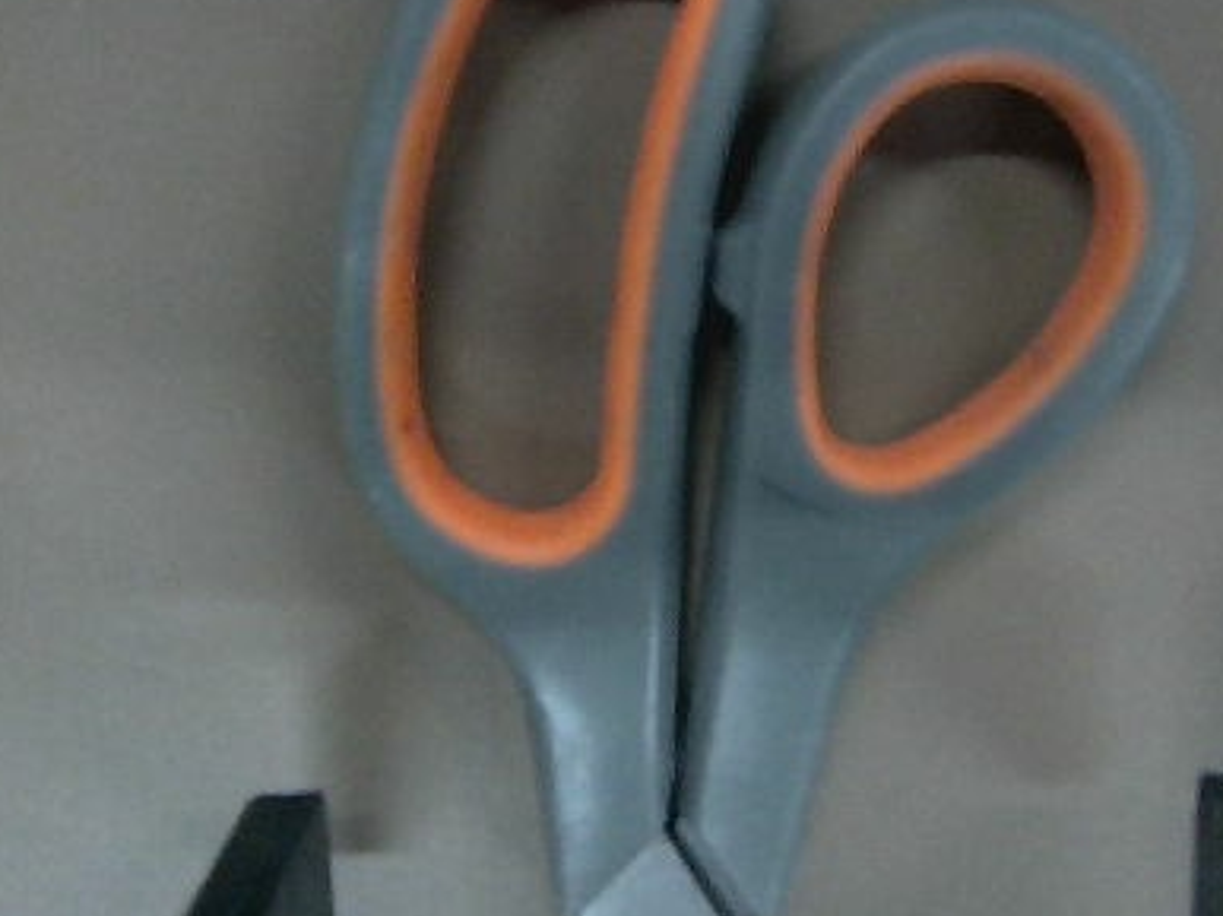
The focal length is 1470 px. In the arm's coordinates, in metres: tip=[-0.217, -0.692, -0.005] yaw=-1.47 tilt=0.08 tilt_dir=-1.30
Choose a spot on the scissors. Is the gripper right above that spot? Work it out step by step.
Scissors: pixel (676, 781)
Where the gripper would land: (753, 817)
Error right in the picture ≈ -0.010 m
Error up in the picture ≈ 0.011 m
Picture right, in the arm's axes = (cos(yaw), sin(yaw)) = (cos(-1.47), sin(-1.47)) = (0.101, -0.995)
Picture up, in the arm's axes = (-sin(yaw), cos(yaw)) = (0.995, 0.101)
Move = error right · picture right + error up · picture up = -0.010 · (0.101, -0.995) + 0.011 · (0.995, 0.101) = (0.010, 0.011) m
New position = tip + move = (-0.217, -0.692) + (0.010, 0.011) = (-0.207, -0.681) m
Distance to move = √(0.010² + 0.011²) = 0.015 m
Lined up (within 0.02 m)? 0.015 < 0.02, so yes
